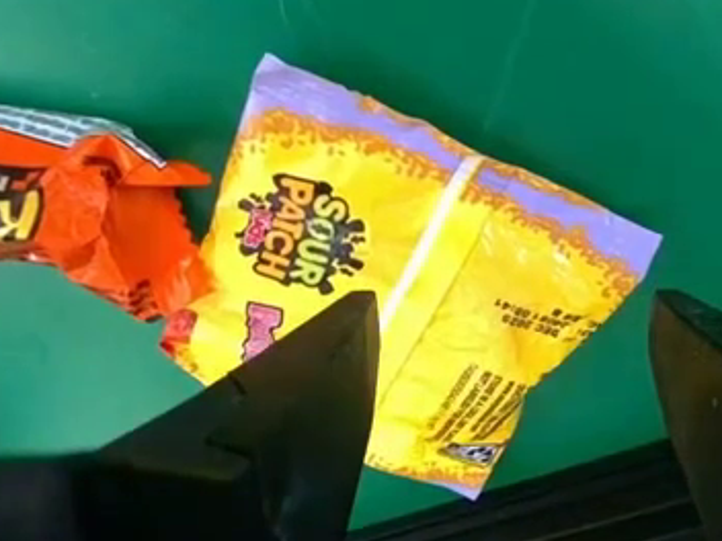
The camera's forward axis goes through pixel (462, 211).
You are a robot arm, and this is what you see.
1. Please report the offset of the purple-and-yellow sour-candy packet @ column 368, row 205 from the fingertips as a signed x, y, z triple in cm along the camera axes x right, y down, z forward.
(-2.7, -1.8, 1.0)
